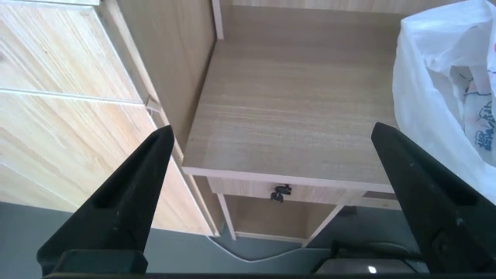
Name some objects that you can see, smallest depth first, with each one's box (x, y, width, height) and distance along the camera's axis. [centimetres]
light wooden cabinet: [0, 0, 223, 236]; 30.6 cm
light wooden cabinet: [183, 0, 270, 246]; 47.9 cm
white plastic bag: [393, 0, 103, 205]; 49.3 cm

